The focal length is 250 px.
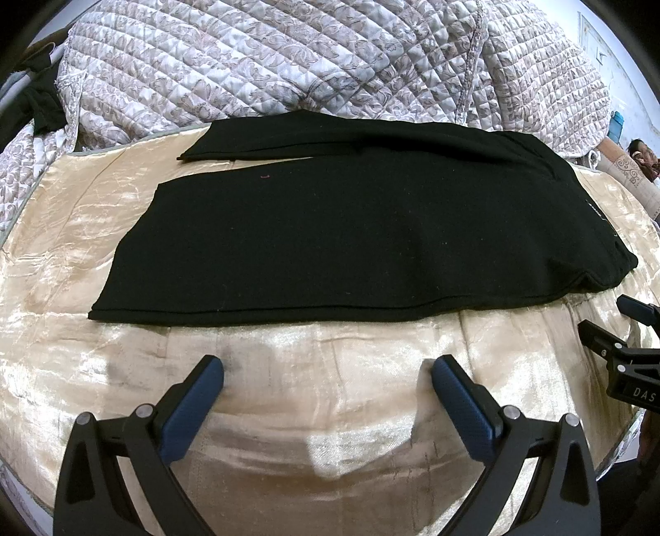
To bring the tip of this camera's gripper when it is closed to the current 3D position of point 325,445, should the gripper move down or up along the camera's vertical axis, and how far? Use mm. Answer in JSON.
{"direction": "down", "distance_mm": 29}

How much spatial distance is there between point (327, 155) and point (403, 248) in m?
0.14

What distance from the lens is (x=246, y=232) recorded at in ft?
0.50

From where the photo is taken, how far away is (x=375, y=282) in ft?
0.42

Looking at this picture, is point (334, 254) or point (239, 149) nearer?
point (334, 254)

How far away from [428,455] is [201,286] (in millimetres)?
138

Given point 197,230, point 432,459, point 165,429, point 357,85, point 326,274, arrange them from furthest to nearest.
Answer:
point 357,85, point 197,230, point 326,274, point 432,459, point 165,429

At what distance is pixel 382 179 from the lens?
18.9 centimetres

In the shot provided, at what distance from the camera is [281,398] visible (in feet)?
0.32

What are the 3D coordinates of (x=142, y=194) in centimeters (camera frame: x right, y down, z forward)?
(-19.6, -9.5, 20.6)

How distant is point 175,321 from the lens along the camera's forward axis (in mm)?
115

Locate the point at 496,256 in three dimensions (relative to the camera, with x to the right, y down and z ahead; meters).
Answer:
(0.113, -0.018, 0.140)

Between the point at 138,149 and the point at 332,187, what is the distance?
0.33 m

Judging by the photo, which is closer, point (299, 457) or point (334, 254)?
point (299, 457)

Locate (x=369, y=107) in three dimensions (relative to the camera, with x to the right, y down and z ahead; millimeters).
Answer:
(75, -303, 357)

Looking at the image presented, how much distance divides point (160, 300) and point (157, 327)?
0.051 ft

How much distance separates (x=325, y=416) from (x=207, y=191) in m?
0.19

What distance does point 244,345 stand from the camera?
11.2 centimetres

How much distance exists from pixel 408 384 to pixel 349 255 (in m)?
0.07

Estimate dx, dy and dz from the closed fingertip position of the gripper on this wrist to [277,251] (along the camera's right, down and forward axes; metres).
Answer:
(-0.027, -0.053, 0.012)

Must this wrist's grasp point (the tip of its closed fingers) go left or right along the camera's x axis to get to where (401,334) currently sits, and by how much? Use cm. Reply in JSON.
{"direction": "right", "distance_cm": 3.6}

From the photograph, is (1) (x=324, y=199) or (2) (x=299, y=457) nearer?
(2) (x=299, y=457)

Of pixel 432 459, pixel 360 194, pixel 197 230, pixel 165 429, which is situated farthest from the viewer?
pixel 360 194

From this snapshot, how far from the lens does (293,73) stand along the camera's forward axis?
291mm

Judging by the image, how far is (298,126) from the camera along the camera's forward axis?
26.2 centimetres

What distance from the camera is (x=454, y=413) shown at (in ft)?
0.26

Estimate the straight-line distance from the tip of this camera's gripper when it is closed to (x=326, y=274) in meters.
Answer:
0.04
